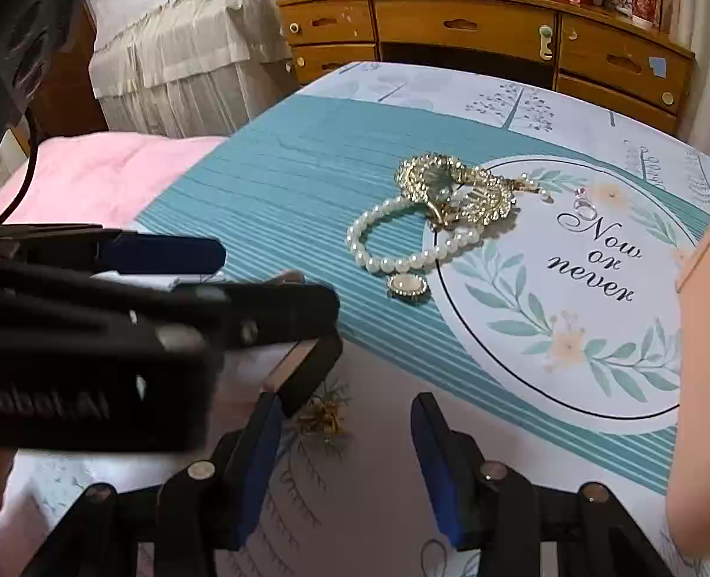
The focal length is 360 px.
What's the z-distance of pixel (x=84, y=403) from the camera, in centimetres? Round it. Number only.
4
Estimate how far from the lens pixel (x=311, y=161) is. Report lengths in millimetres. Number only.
265
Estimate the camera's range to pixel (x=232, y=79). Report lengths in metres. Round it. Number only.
1.08
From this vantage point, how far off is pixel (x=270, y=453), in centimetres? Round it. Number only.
9
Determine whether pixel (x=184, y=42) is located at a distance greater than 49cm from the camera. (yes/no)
Yes
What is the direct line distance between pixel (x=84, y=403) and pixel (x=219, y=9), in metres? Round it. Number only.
1.34
